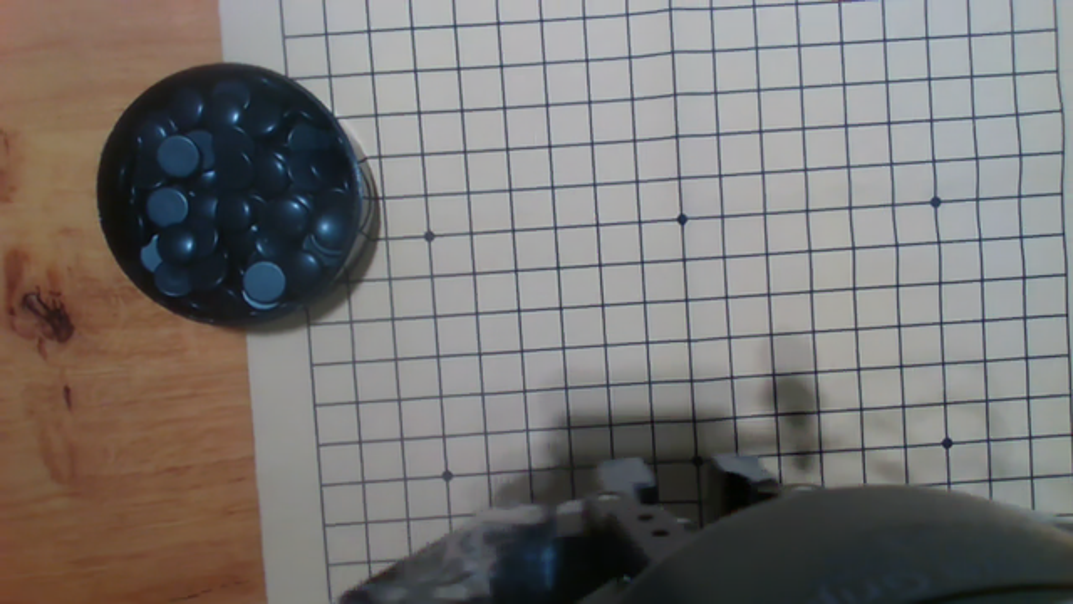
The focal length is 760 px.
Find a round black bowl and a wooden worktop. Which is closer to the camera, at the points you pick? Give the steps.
Round black bowl: pixel (235, 192), depth ≈ 38.6 cm
Wooden worktop: pixel (101, 403), depth ≈ 43.0 cm
Depths: 38.6 < 43.0
Answer: round black bowl
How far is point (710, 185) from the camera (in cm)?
42.4
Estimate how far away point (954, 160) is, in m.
0.42
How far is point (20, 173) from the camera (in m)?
0.42
